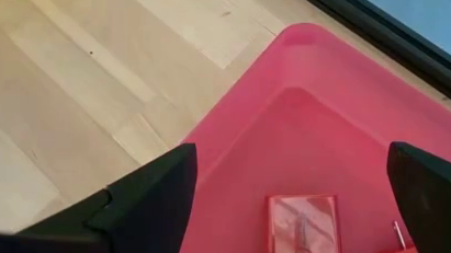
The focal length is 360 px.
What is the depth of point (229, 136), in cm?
25.4
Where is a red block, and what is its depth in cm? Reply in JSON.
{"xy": [301, 239], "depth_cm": 20.8}
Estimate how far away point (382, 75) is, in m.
0.22
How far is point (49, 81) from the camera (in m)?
0.27
